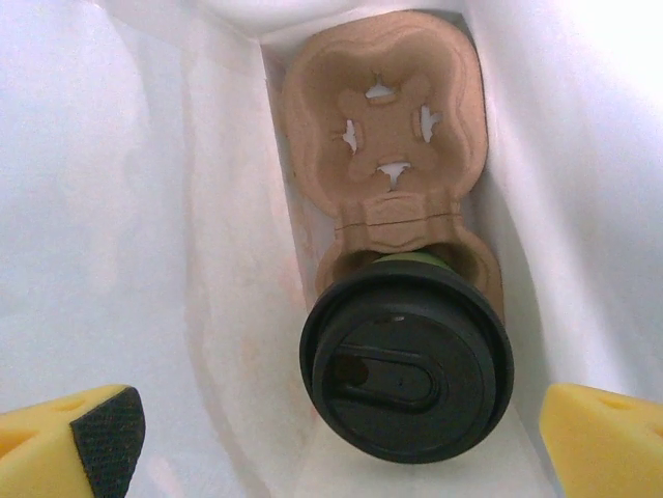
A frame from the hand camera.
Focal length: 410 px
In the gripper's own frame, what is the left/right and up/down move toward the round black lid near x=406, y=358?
2.7 cm to the right, 3.3 cm down
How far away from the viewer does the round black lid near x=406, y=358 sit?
15.6 cm
